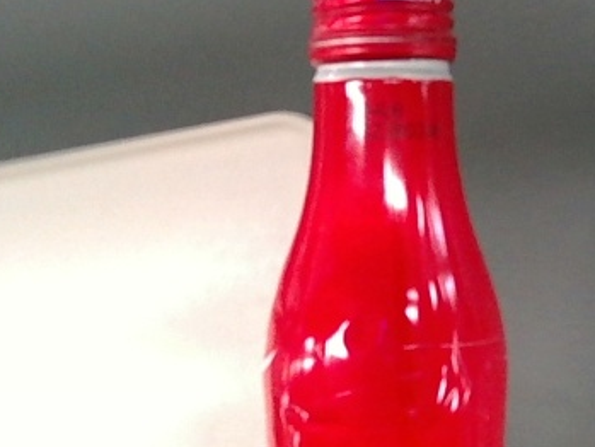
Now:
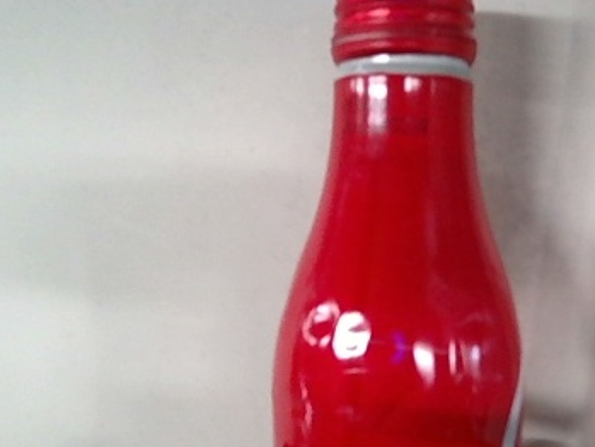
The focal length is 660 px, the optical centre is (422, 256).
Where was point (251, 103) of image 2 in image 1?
[166, 247]
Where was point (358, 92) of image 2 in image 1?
moved
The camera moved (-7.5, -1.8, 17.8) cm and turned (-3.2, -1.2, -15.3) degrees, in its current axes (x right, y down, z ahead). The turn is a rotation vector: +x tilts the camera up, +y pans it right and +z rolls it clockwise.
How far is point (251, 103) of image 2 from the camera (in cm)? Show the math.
In image 1: (166, 247)
Lens distortion: small
With the camera's turn undone = (166, 247) rotated by (3.2, 1.2, 15.3) degrees = (197, 145)
Shift in x = 197 - 251 = -54 px
Pixels from centre = 197 - 422 = -225 px
Depth = (focal length * move right - pixels from centre * move ahead) / shift = (660 * (-7.5) - (-225) * 17.8) / (-54) = (-4950 - (-4005)) / (-54) = -945 / (-54) = 17.5 cm
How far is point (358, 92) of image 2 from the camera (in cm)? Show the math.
In image 1: it moved, so can't triangulate
Depth ≈ 13.1 cm
